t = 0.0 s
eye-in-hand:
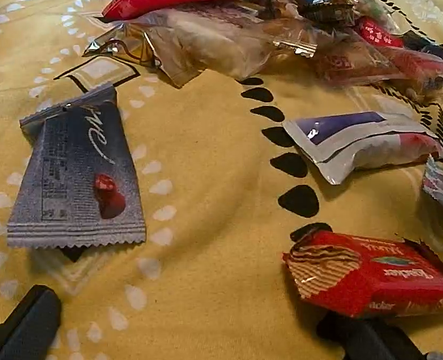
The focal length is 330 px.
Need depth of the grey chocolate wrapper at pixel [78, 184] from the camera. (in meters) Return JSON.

{"estimate_m": 0.11}

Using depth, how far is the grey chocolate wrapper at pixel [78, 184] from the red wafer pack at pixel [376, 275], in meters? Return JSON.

{"estimate_m": 0.10}

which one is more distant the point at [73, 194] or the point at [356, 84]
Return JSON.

{"estimate": "point at [356, 84]"}

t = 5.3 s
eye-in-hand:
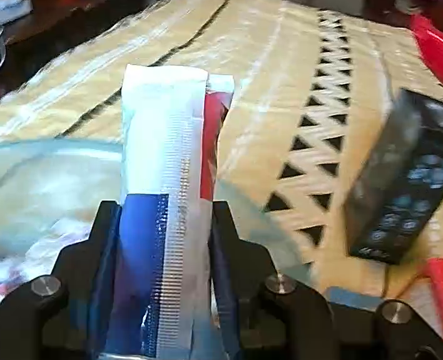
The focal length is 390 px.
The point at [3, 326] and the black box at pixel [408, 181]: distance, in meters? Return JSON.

{"estimate_m": 0.39}

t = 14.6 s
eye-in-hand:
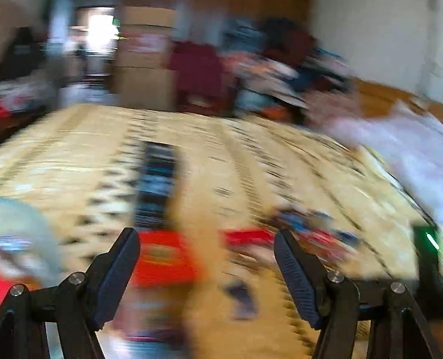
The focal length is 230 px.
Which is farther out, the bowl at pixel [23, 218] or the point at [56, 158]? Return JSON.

{"estimate": "point at [56, 158]"}

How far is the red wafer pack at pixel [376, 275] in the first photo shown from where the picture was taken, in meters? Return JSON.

{"estimate_m": 0.09}

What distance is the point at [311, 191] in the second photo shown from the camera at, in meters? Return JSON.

{"estimate_m": 0.53}

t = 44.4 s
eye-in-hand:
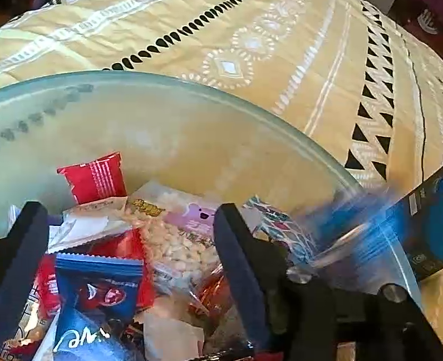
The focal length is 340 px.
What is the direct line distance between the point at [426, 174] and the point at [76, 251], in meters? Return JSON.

{"estimate_m": 0.61}

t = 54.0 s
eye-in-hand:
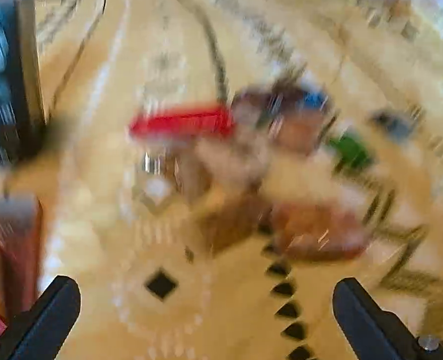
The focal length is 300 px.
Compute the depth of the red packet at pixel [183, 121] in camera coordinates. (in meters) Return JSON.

{"estimate_m": 0.34}

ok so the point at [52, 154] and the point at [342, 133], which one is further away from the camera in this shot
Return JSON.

{"estimate": "point at [342, 133]"}

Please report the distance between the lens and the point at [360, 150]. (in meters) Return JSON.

{"estimate_m": 0.34}

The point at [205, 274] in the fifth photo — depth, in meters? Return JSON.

{"estimate_m": 0.23}

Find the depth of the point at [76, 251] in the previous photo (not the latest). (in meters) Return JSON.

{"estimate_m": 0.18}

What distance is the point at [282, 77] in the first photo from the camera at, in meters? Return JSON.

{"estimate_m": 0.21}

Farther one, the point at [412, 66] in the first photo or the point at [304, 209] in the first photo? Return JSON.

{"estimate": "point at [412, 66] in the first photo"}

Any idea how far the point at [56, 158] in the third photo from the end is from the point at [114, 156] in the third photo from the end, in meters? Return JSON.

{"estimate_m": 0.20}

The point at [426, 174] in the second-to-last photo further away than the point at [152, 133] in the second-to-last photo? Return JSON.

{"estimate": true}

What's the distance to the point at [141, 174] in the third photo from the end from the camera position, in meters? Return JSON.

{"estimate_m": 0.36}

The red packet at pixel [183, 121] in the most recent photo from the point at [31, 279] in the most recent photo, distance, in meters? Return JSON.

{"estimate_m": 0.23}

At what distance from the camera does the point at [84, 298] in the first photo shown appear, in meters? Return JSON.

{"estimate_m": 0.09}

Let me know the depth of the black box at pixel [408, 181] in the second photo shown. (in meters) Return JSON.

{"estimate_m": 0.37}

